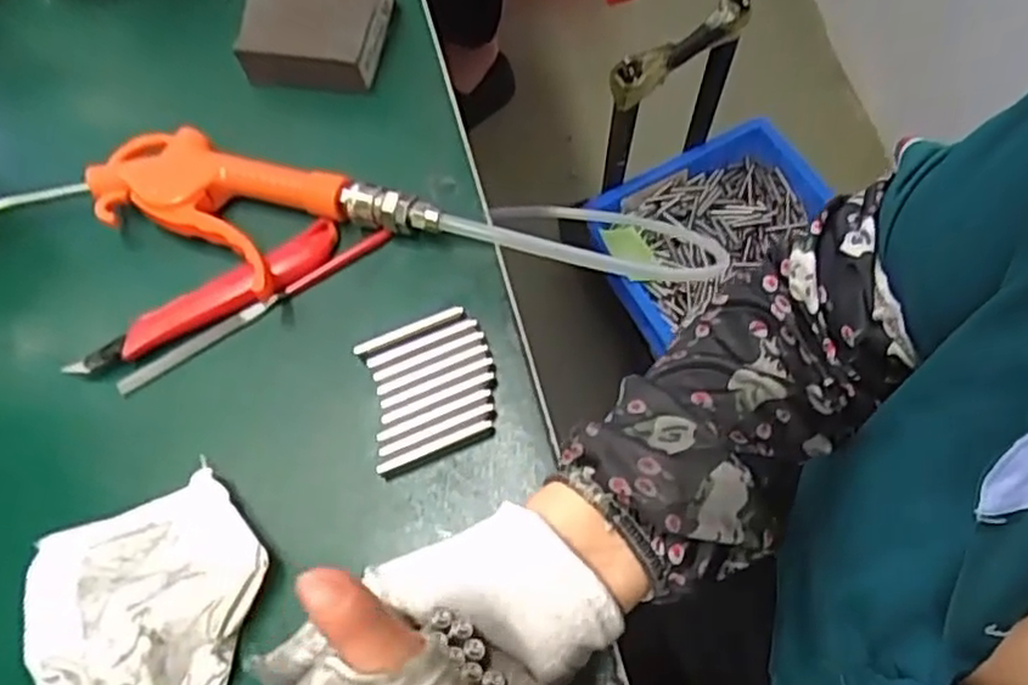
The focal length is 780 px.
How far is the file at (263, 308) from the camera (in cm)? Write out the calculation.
Opposite edges: (118, 391), (388, 231)
Physical size parallel to the image plane: about 16.4 cm
Size in the image = sqrt((388 - 118)^2 + (391 - 231)^2) = 314 px
Depth = focal length * physical size / size in the image = 780 * 16.4 / 314 = 40.7 cm
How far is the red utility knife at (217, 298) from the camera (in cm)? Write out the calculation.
Opposite edges: (71, 374), (339, 228)
Physical size parallel to the image plane: about 15.8 cm
Size in the image = sqrt((339 - 71)^2 + (374 - 228)^2) = 305 px
Depth = focal length * physical size / size in the image = 780 * 15.8 / 305 = 40.4 cm
